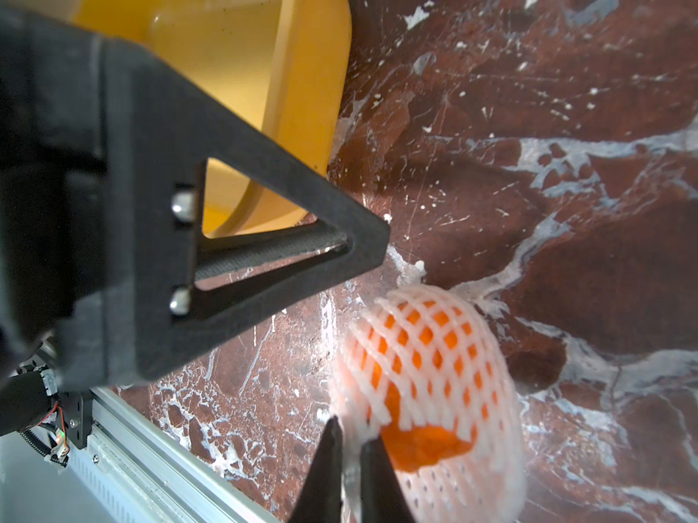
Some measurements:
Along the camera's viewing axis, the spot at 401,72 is 15.9 cm out.
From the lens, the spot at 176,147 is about 5.8 cm away.
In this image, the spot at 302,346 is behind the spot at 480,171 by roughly 5.6 cm.
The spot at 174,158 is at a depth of 5.9 cm.
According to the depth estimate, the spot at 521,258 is 13.5 cm from the camera.
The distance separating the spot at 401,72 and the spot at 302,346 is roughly 16.4 cm.
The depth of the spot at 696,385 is 11.0 cm.
